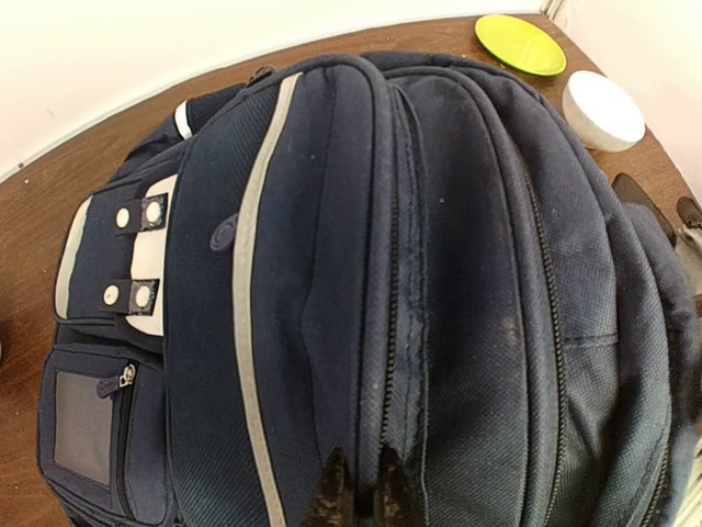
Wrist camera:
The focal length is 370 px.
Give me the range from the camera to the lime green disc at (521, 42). 461 mm
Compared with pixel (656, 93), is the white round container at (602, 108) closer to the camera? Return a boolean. true
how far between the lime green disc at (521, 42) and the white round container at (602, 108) 193 mm
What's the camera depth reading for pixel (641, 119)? 357 mm
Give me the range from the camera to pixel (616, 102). 364 mm
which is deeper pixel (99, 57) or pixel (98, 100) pixel (98, 100)
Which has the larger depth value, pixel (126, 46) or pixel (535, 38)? pixel (535, 38)
